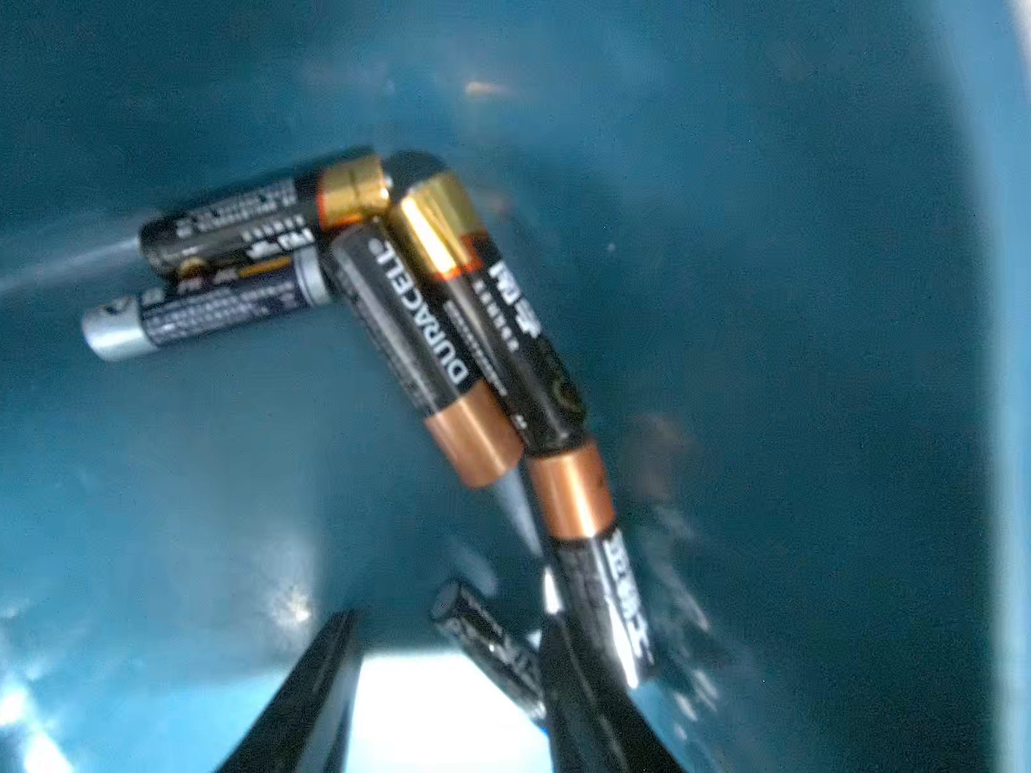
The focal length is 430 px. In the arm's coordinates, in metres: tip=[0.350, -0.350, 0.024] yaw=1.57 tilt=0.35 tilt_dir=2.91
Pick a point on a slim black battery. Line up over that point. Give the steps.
Slim black battery: at (482, 635)
Spot straight below the gripper: (462, 632)
Gap right in the picture: about 0.004 m
Gap up in the picture: about 0.001 m
Picture right, in the arm's axes = (cos(yaw), sin(yaw)) = (cos(1.57), sin(1.57)) = (0.001, 1.000)
Picture up, in the arm's axes = (-sin(yaw), cos(yaw)) = (-1.000, 0.001)
Move = gap right * picture right + gap up * picture up = 0.004 * (0.001, 1.000) + 0.001 * (-1.000, 0.001) = (-0.001, 0.004) m
Goal = tip + move = (0.350, -0.350) + (-0.001, 0.004) = (0.349, -0.346) m
Distance to move = sqrt((-0.001)^2 + 0.004^2) = 0.004 m
Lined up before moving (within 0.02 m)? 0.004 < 0.02, so yes
